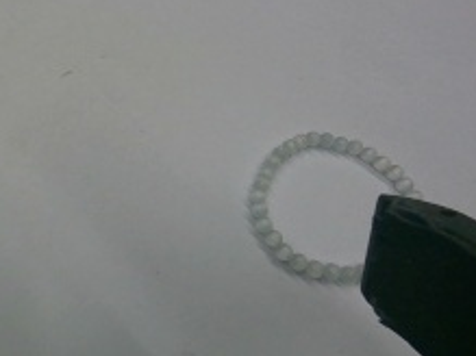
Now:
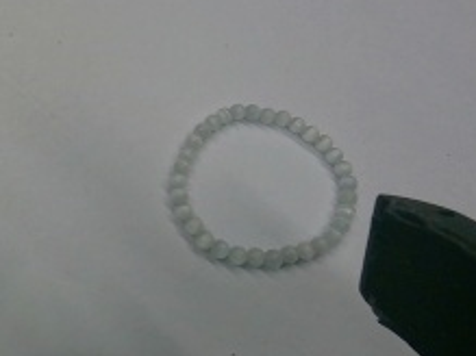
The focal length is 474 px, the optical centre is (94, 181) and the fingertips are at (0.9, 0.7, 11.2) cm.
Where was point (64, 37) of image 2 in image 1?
[151, 62]
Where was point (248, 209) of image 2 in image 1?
[324, 228]
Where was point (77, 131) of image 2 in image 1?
[164, 146]
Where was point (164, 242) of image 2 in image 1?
[243, 253]
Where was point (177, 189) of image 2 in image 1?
[258, 205]
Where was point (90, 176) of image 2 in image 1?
[176, 188]
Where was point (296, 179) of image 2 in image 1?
[368, 204]
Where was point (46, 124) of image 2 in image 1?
[136, 138]
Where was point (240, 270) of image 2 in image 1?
[316, 283]
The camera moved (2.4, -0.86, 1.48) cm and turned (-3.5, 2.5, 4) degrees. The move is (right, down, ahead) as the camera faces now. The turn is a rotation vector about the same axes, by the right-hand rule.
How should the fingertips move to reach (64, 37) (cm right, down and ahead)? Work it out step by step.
In image 1: (151, 62)
Lens distortion: small
With the camera's turn undone = (151, 62) rotated by (3.5, -2.5, -4) degrees = (121, 28)
Disparity in x = 121 - 64 = 57 px
Pixels from centre = 121 - 94 = 27 px
Depth = (focal length * move right - pixels from centre * move ahead) / disparity = (474 * 2.4 - 27 * 1.48) / 57 = (1137.6 - 39.96) / 57 = 1097.64 / 57 = 19.3 cm
Right of the camera = (x - centre x) * depth / focal length = (64 - 94) * 19.3 / 474 = -1.2 cm
Down from the camera = (y - centre y) * depth / focal length = (37 - 181) * 19.3 / 474 = -5.9 cm
From the fingertips = (right, down, depth) - fingertips = (-1.2, -5.9, 19.3) - (0.9, 0.7, 11.2) = (-2.1, -6.6, 8.1) cm
Is that point where the fingertips would close? no
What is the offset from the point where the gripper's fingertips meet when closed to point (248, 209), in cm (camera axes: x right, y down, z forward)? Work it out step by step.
In image 1: (324, 228)
Lens distortion: small
With the camera's turn undone = (324, 228) rotated by (3.5, -2.5, -4) degrees = (300, 183)
Disparity in x = 300 - 248 = 52 px
Pixels from centre = 300 - 94 = 206 px
Depth = (focal length * move right - pixels from centre * move ahead) / disparity = (474 * 2.4 - 206 * 1.48) / 52 = (1137.6 - 304.88) / 52 = 832.72 / 52 = 16.0 cm
Right of the camera = (x - centre x) * depth / focal length = (248 - 94) * 16.0 / 474 = 5.2 cm
Down from the camera = (y - centre y) * depth / focal length = (209 - 181) * 16.0 / 474 = 0.9 cm
From the fingertips = (right, down, depth) - fingertips = (5.2, 0.9, 16.0) - (0.9, 0.7, 11.2) = (4.3, 0.2, 4.8) cm
Is that point where the fingertips would close? no
